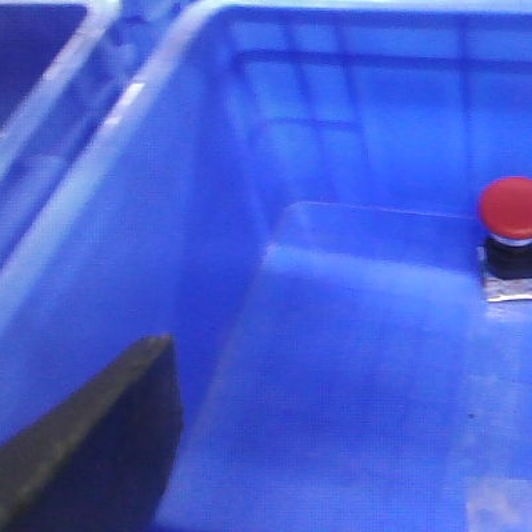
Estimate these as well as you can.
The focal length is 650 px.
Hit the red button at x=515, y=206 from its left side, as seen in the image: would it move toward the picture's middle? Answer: no
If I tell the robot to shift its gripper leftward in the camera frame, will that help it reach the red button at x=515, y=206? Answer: no
